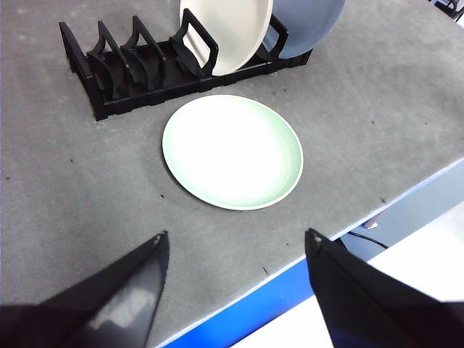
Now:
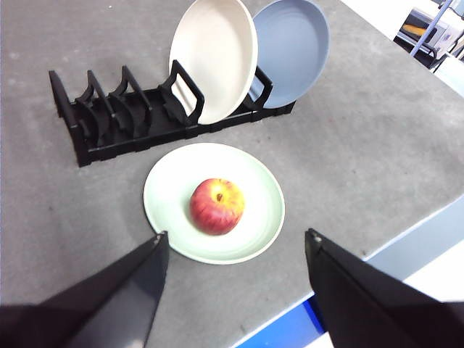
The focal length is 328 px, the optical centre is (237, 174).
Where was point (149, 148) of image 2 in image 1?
[164, 102]
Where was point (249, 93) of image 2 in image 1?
[262, 44]
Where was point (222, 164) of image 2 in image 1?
[238, 116]
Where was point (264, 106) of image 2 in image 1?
[280, 56]
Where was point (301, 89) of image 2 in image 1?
[318, 36]
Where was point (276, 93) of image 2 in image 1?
[291, 42]
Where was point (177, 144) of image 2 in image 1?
[192, 97]
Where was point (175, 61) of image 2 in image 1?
[186, 9]
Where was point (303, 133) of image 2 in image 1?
[319, 85]
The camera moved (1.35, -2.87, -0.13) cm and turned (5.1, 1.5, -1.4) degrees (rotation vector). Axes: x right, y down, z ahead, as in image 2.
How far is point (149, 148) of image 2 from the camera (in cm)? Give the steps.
Same point in image 1: (164, 102)
Lens distortion: small
Corrected for the turn = (164, 102) rotated by (-5.1, -1.5, 1.4) degrees = (158, 130)
Disparity in y = 130 - 148 = -18 px
Pixels from centre = 130 - 174 = -44 px
Depth = (focal length * move down - pixels from centre * move ahead) / disparity = (328 * (-2.87) - (-44) * (-0.13)) / (-18) = (-941.36 - 5.72) / (-18) = -947.08 / (-18) = 52.6 cm
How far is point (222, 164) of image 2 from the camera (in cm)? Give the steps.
Same point in image 1: (238, 116)
Lens distortion: small
Corrected for the turn = (238, 116) rotated by (-5.1, -1.5, 1.4) degrees = (230, 146)
Disparity in y = 146 - 164 = -18 px
Pixels from centre = 146 - 174 = -28 px
Depth = (focal length * move down - pixels from centre * move ahead) / disparity = (328 * (-2.87) - (-28) * (-0.13)) / (-18) = (-941.36 - 3.64) / (-18) = -945 / (-18) = 52.5 cm
